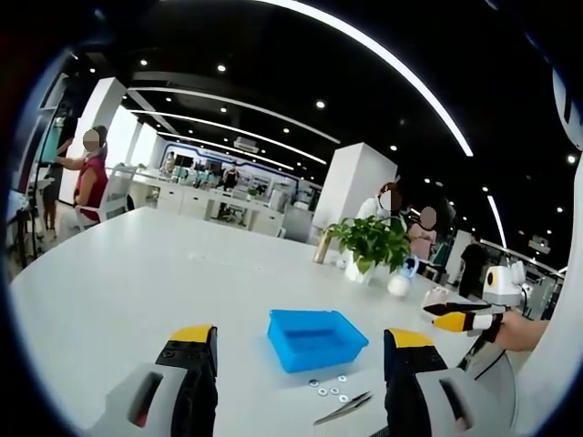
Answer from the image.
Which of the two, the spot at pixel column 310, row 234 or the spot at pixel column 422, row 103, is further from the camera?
The spot at pixel column 310, row 234
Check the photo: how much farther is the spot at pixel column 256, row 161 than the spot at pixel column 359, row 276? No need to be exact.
4.0m
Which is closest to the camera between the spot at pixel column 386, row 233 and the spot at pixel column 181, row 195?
The spot at pixel column 386, row 233
